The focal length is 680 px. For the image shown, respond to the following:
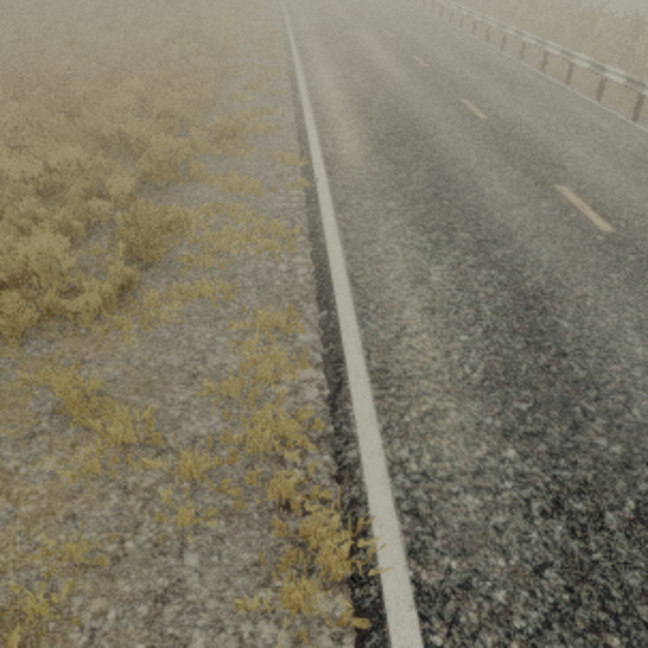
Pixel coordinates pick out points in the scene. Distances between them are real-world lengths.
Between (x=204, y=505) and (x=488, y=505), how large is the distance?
191 cm

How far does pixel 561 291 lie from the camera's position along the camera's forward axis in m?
7.46

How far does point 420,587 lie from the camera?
13.6ft

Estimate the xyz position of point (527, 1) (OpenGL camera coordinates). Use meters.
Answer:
(8.48, 13.65, -28.58)

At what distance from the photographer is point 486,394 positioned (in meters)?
5.80

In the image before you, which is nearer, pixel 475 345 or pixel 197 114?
pixel 475 345

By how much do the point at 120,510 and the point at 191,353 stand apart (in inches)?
76.1

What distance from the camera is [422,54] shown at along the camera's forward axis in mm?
20926

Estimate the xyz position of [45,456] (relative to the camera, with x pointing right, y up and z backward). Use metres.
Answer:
(-2.05, -0.96, -4.96)

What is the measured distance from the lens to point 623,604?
414 centimetres

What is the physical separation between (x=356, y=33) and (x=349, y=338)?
68.2ft

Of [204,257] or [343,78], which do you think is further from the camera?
[343,78]

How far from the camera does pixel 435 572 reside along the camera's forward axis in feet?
14.0

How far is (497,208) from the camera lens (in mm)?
9531

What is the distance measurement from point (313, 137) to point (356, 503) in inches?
349

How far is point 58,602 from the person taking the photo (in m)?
3.98

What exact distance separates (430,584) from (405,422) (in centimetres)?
148

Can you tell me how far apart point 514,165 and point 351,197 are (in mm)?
3294

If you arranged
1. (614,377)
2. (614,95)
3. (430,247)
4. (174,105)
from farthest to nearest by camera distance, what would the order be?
(614,95) → (174,105) → (430,247) → (614,377)

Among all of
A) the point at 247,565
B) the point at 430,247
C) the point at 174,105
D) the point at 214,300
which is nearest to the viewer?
the point at 247,565

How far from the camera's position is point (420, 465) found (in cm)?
504

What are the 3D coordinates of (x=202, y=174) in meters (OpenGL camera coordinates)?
(-1.91, 2.34, -10.37)
